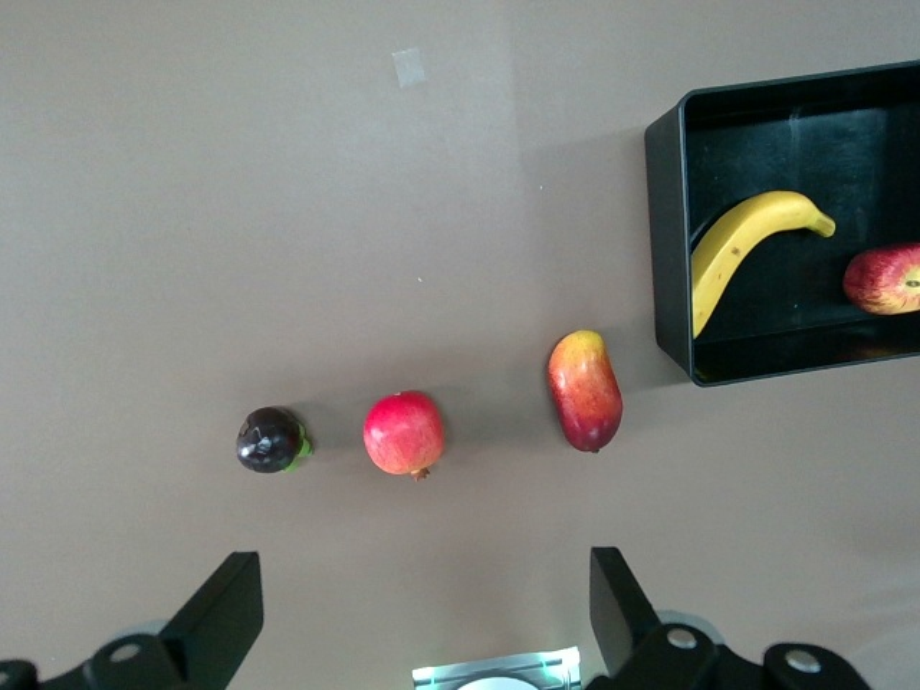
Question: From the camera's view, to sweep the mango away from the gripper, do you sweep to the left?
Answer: No.

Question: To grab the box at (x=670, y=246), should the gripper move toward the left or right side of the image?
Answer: Right.

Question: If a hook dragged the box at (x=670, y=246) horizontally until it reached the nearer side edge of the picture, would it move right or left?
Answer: Right.

